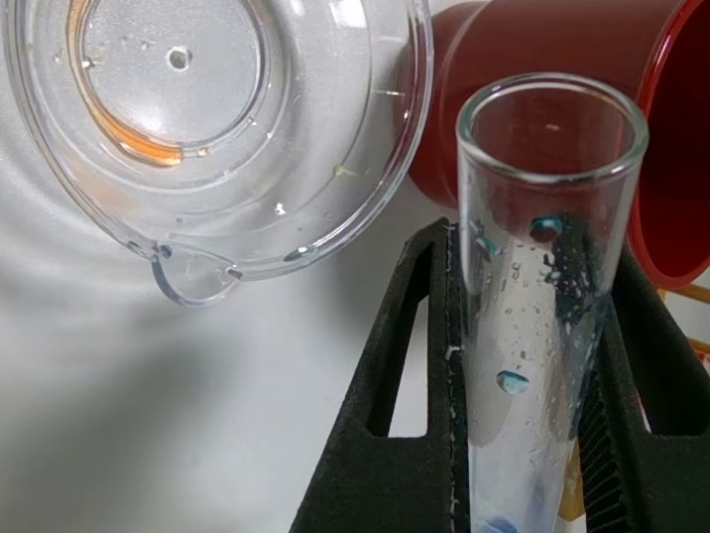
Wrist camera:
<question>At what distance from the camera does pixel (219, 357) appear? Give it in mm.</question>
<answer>Around 189 mm</answer>
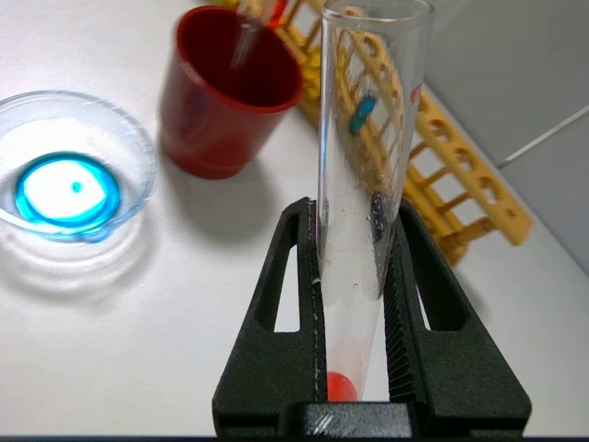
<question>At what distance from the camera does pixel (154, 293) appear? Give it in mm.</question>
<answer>Around 245 mm</answer>
